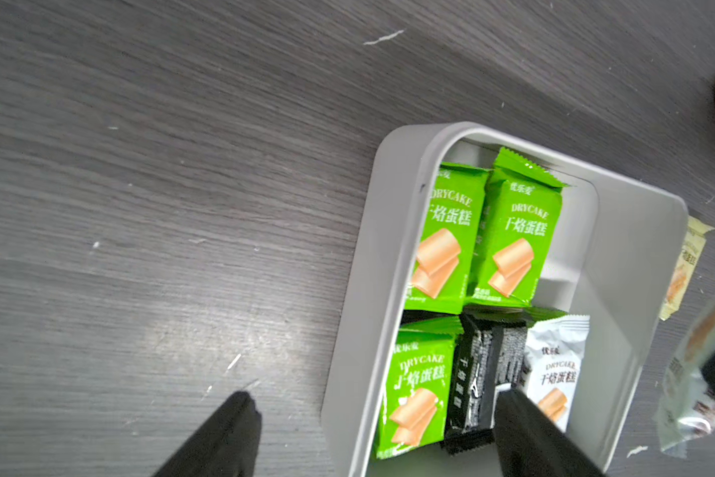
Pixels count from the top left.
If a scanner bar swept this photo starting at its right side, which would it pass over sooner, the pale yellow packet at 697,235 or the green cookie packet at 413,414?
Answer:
The pale yellow packet.
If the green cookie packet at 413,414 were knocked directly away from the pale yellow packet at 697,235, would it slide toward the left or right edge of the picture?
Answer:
Left.
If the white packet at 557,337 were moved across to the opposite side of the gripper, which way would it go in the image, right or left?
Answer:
Left.
